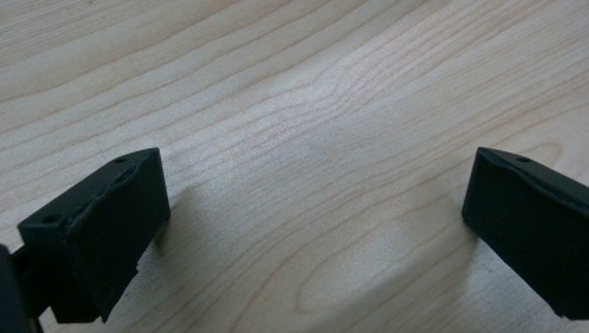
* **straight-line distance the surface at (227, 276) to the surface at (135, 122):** 75 millimeters
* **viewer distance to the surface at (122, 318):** 100 millimeters
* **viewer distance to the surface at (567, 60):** 148 millimeters
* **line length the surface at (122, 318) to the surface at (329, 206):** 83 millimeters
